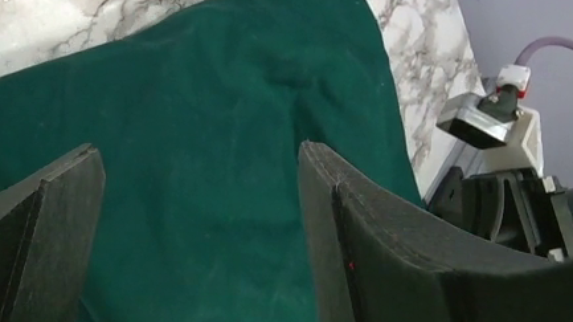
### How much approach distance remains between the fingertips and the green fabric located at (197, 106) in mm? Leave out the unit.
92

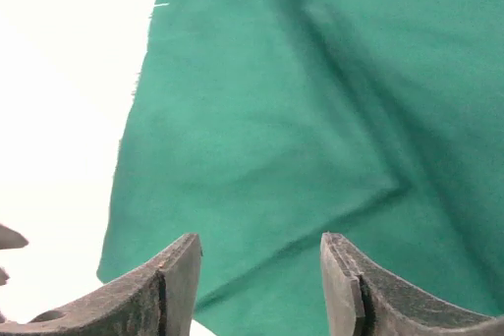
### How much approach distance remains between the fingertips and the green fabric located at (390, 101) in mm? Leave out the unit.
112

